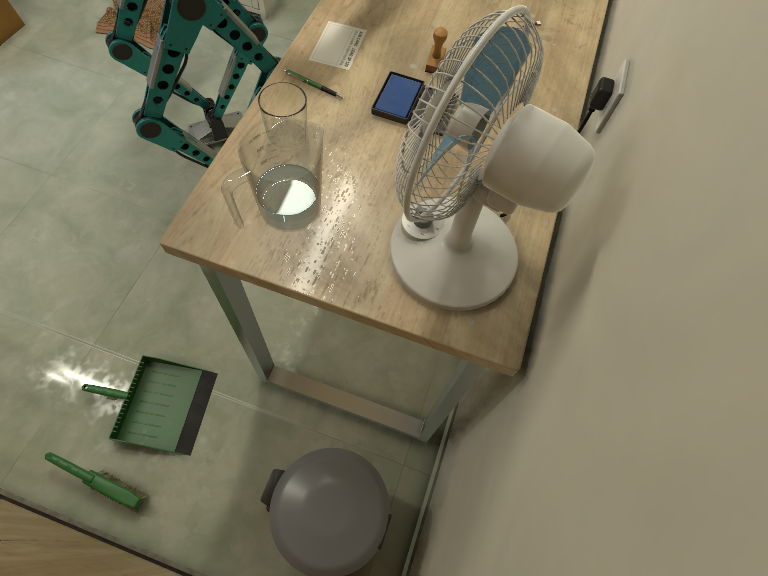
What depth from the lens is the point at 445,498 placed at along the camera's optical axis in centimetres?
110.5

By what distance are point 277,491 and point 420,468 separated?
1.690 ft

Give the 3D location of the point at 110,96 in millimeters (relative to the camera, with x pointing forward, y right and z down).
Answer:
(1998, -1074, -752)

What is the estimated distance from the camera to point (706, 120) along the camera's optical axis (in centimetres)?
43.4

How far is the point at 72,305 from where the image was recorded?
1599 mm

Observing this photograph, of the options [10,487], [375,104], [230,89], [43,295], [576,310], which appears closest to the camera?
[576,310]

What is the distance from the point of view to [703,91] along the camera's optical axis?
46.3 cm

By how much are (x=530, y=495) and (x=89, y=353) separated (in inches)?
56.57

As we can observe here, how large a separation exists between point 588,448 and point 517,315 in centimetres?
36.9

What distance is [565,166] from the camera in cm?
54.1

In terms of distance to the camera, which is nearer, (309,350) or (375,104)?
(375,104)

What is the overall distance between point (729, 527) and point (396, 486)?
126.5cm

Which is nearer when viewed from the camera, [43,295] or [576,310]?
[576,310]

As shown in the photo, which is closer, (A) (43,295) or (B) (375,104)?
(B) (375,104)

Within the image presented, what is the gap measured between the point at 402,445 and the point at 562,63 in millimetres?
1062

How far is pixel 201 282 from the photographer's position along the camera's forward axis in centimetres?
166.4

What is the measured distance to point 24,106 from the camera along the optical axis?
6.387 feet

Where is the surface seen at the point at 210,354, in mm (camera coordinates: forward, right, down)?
(1558, -531, 204)

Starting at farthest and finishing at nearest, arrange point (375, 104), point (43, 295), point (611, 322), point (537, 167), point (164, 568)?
point (43, 295) > point (164, 568) > point (375, 104) > point (537, 167) > point (611, 322)

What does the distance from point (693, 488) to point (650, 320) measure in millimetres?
158

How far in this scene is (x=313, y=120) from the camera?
0.950 meters

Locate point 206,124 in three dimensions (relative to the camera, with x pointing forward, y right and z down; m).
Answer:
(1.904, -0.664, -0.612)

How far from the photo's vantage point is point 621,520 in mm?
345
